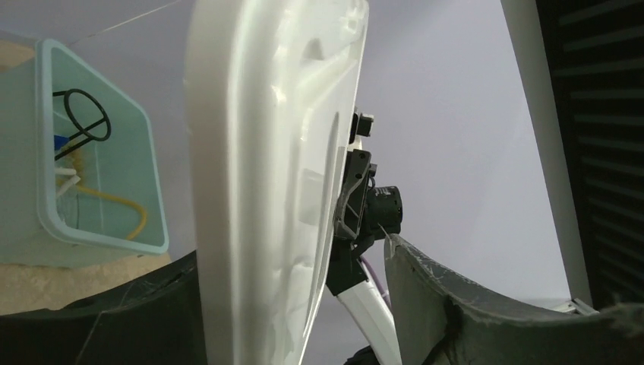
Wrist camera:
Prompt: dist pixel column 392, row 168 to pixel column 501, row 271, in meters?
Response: about 0.394 meters

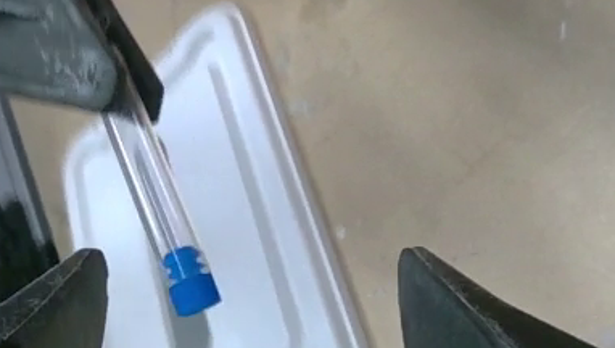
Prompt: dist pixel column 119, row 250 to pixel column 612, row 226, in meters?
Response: about 0.329 meters

